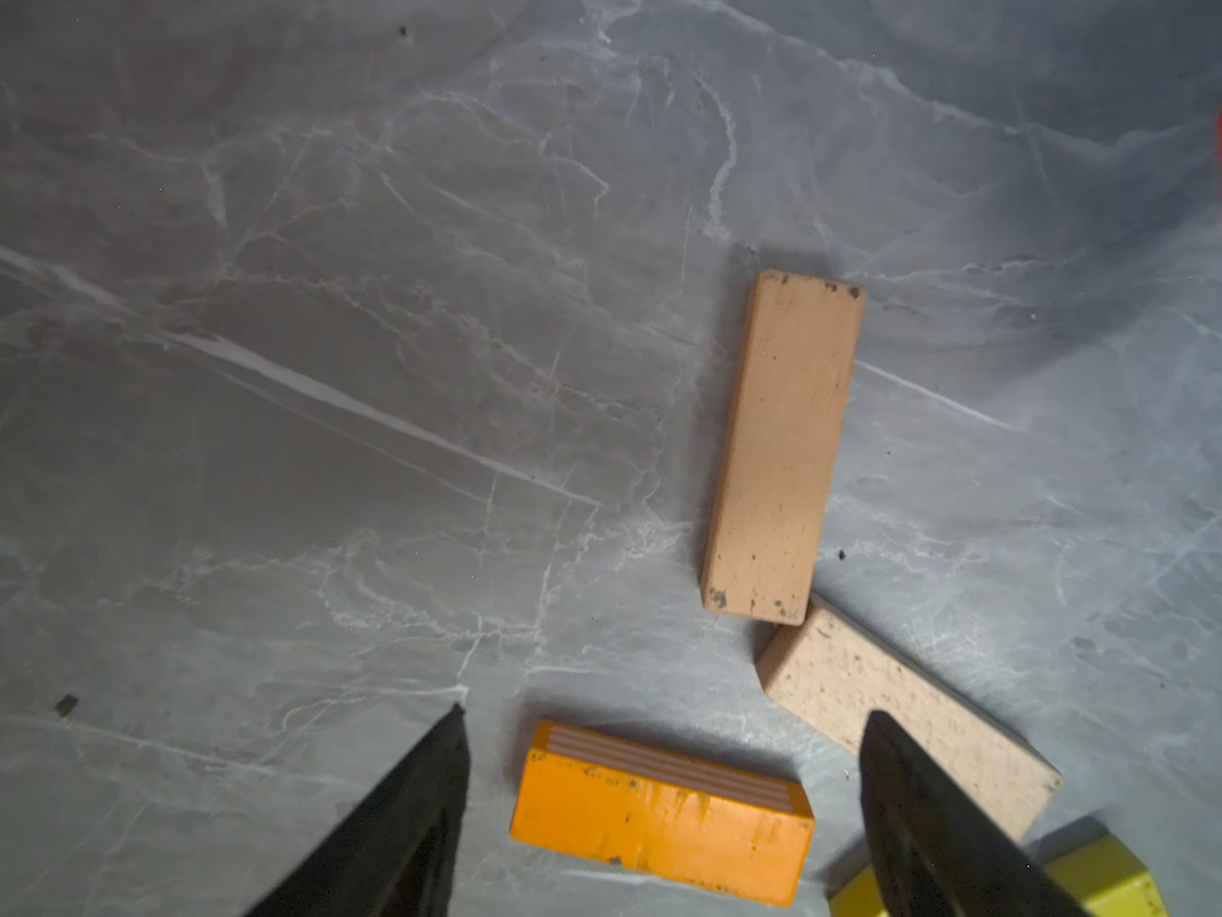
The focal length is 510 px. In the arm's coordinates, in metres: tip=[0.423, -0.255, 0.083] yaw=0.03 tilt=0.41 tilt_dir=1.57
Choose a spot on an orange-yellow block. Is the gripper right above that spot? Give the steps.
Orange-yellow block: pixel (621, 804)
Spot straight below the gripper: (667, 613)
Gap right in the image ≈ -0.013 m
Gap up in the image ≈ -0.048 m
Image right, in the arm's axes = (cos(yaw), sin(yaw)) = (cos(0.03), sin(0.03)) = (1.000, 0.030)
Image up, in the arm's axes = (-sin(yaw), cos(yaw)) = (-0.030, 1.000)
Move = gap right * image right + gap up * image up = -0.013 * (1.000, 0.030) + (-0.048) * (-0.030, 1.000) = (-0.012, -0.048) m
Goal = tip + move = (0.423, -0.255) + (-0.012, -0.048) = (0.411, -0.303) m
Distance to move = sqrt((-0.012)^2 + (-0.048)^2) = 0.049 m
Lined up (within 0.02 m)? 0.049 >= 0.02, so no
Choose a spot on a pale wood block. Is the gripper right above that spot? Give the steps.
Pale wood block: pixel (804, 313)
Spot straight below the gripper: (667, 613)
Gap right in the image ≈ 0.036 m
Gap up in the image ≈ 0.082 m
Image right, in the arm's axes = (cos(yaw), sin(yaw)) = (cos(0.03), sin(0.03)) = (1.000, 0.030)
Image up, in the arm's axes = (-sin(yaw), cos(yaw)) = (-0.030, 1.000)
Move = gap right * image right + gap up * image up = 0.036 * (1.000, 0.030) + 0.082 * (-0.030, 1.000) = (0.034, 0.083) m
Goal = tip + move = (0.423, -0.255) + (0.034, 0.083) = (0.457, -0.172) m
Distance to move = sqrt(0.034^2 + 0.083^2) = 0.090 m
Lined up (within 0.02 m)? 0.090 >= 0.02, so no
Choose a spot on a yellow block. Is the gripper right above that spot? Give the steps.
Yellow block: pixel (1100, 873)
Spot straight below the gripper: (667, 613)
Gap right in the image ≈ 0.132 m
Gap up in the image ≈ -0.074 m
Image right, in the arm's axes = (cos(yaw), sin(yaw)) = (cos(0.03), sin(0.03)) = (1.000, 0.030)
Image up, in the arm's axes = (-sin(yaw), cos(yaw)) = (-0.030, 1.000)
Move = gap right * image right + gap up * image up = 0.132 * (1.000, 0.030) + (-0.074) * (-0.030, 1.000) = (0.134, -0.070) m
Goal = tip + move = (0.423, -0.255) + (0.134, -0.070) = (0.557, -0.325) m
Distance to move = sqrt(0.134^2 + (-0.070)^2) = 0.151 m
Lined up (within 0.02 m)? 0.151 >= 0.02, so no
